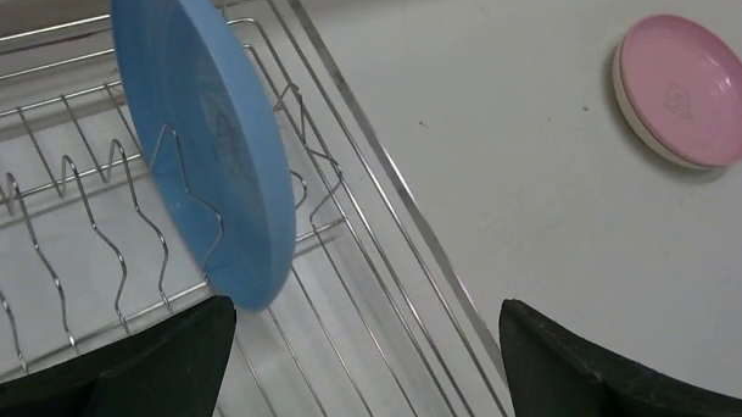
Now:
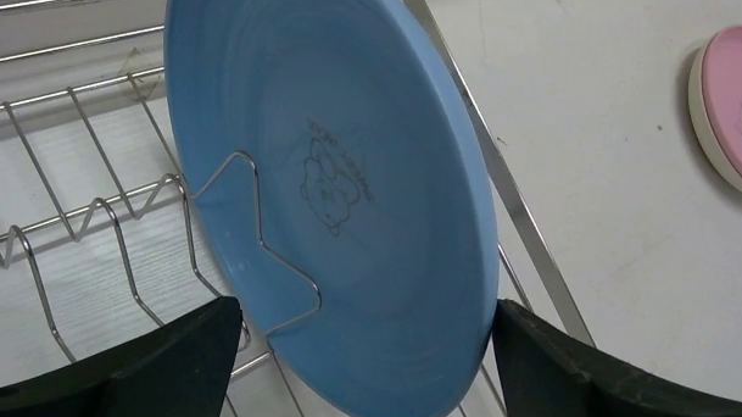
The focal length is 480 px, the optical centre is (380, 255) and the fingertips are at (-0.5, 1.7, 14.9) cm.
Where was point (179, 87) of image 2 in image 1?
[131, 85]
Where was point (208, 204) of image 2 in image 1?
[161, 174]
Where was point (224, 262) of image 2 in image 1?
[168, 204]
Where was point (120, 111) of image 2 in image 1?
[101, 114]
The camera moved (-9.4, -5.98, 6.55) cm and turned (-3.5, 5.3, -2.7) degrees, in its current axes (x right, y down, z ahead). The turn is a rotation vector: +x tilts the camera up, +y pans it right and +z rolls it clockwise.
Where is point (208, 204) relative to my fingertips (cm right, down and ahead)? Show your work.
In image 1: (161, 174)
Lens distortion: small
Without the rotation = (161, 174) rotated by (3.5, -5.3, 2.7) degrees = (107, 127)
Disparity in x = 107 - 208 = -101 px
Pixels from centre = 107 - 380 = -273 px
Depth = (focal length * move right - pixels from centre * move ahead) / disparity = (480 * (-9.4) - (-273) * 6.55) / (-101) = (-4512 - (-1788.15)) / (-101) = -2723.85 / (-101) = 27.0 cm
Right of the camera = (x - centre x) * depth / focal length = (208 - 380) * 27.0 / 480 = -9.7 cm
Down from the camera = (y - centre y) * depth / focal length = (204 - 255) * 27.0 / 480 = -2.9 cm
Offset = (right, down, depth) - fingertips = (-9.7, -2.9, 27.0) - (-0.5, 1.7, 14.9) = (-9.2, -4.6, 12.1) cm
Would closing now pinch that exact spot? no
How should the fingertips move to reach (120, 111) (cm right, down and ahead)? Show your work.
In image 1: (101, 114)
Lens distortion: small
Without the rotation = (101, 114) rotated by (3.5, -5.3, 2.7) degrees = (39, 56)
Disparity in x = 39 - 120 = -81 px
Pixels from centre = 39 - 380 = -341 px
Depth = (focal length * move right - pixels from centre * move ahead) / disparity = (480 * (-9.4) - (-341) * 6.55) / (-81) = (-4512 - (-2233.55)) / (-81) = -2278.45 / (-81) = 28.1 cm
Right of the camera ≈ -15.4 cm
Down from the camera ≈ -8.5 cm
Offset = (right, down, depth) - fingertips = (-15.4, -8.5, 28.1) - (-0.5, 1.7, 14.9) = (-14.9, -10.2, 13.2) cm
Would closing now pinch that exact spot? no
